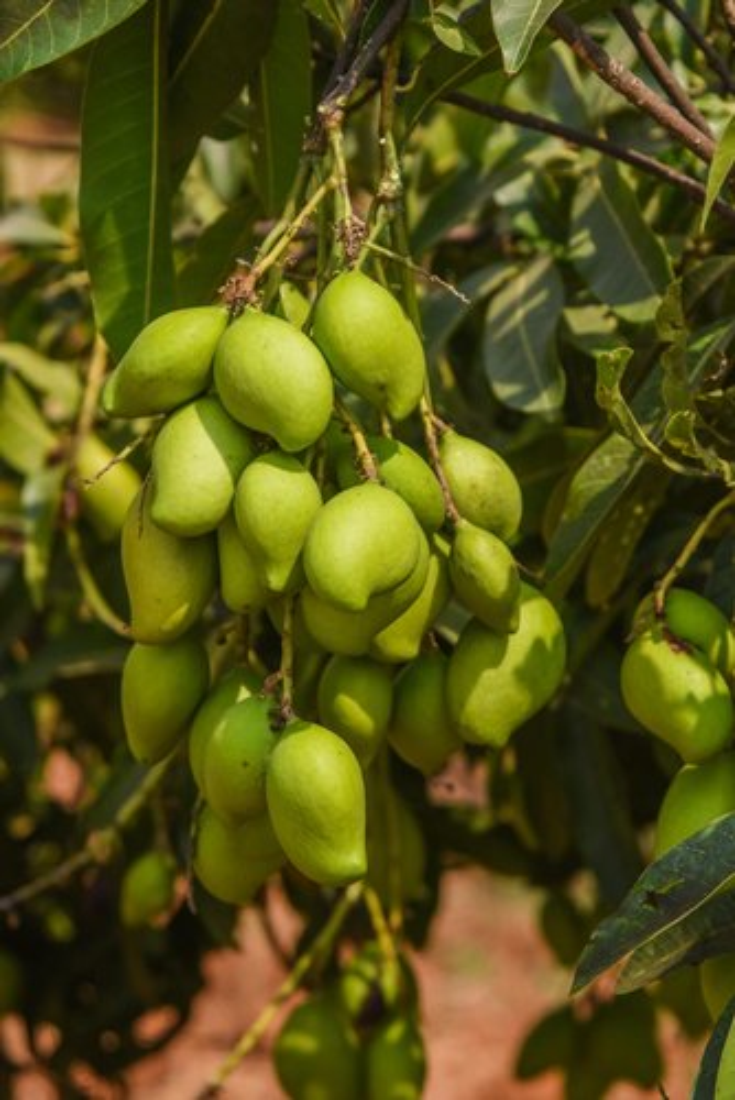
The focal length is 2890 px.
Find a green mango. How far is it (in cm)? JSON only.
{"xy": [317, 804], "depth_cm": 161.4}
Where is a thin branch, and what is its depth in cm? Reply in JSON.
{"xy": [630, 86], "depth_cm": 178.2}
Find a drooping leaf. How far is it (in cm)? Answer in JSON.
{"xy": [527, 339], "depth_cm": 216.0}
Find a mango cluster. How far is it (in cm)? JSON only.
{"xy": [313, 584], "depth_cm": 162.0}
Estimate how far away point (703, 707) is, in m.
1.713
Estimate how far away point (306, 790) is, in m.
1.615
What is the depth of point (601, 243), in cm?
212.2
